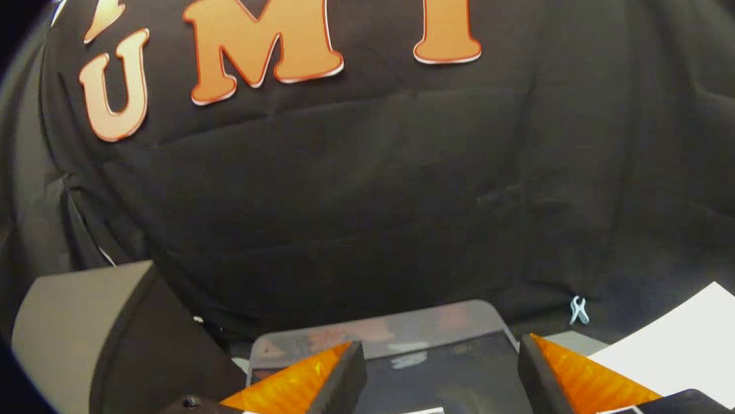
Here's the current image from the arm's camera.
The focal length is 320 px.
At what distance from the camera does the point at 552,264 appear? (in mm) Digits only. 932
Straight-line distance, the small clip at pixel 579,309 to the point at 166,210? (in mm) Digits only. 1468
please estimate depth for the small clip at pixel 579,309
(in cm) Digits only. 97.0
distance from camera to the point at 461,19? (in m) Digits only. 0.616
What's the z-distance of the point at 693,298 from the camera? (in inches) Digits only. 14.7
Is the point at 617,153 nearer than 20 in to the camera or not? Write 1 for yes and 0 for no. 0
